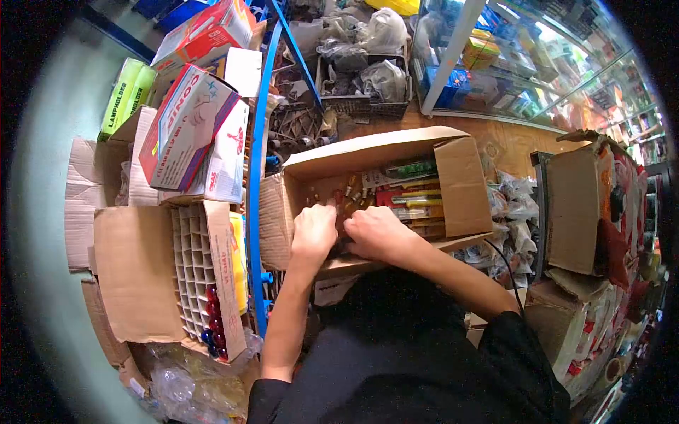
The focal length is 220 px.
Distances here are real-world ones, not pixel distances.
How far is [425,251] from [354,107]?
2.824 ft

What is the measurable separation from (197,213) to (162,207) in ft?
0.288

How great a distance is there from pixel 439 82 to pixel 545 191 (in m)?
0.585

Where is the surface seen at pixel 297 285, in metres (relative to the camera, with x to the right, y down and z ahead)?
(-0.069, 0.103, 0.306)

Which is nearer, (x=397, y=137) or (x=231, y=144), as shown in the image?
(x=231, y=144)

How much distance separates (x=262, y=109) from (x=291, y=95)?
841 millimetres

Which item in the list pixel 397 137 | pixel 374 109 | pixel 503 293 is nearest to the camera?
pixel 503 293

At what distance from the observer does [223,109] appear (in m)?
0.239

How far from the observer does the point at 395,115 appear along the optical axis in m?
0.964

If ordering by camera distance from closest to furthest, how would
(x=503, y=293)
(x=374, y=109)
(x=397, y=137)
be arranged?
(x=503, y=293)
(x=397, y=137)
(x=374, y=109)

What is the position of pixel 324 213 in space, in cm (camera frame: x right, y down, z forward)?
(-3.2, -0.5, 36.8)

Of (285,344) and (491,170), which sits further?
(491,170)

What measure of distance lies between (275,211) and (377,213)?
0.183 metres

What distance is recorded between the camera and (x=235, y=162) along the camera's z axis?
0.328 meters

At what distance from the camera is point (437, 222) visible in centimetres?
43.0

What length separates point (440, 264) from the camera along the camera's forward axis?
0.939ft

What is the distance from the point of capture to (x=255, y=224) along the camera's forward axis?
36.7 centimetres

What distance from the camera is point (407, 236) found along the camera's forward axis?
30.8 cm

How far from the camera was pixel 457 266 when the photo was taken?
11.26 inches

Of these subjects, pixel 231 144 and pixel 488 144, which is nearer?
pixel 231 144

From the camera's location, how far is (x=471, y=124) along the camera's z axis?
38.45 inches

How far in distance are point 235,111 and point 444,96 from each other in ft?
2.823

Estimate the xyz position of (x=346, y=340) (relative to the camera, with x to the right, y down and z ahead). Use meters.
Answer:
(0.006, 0.267, 0.412)
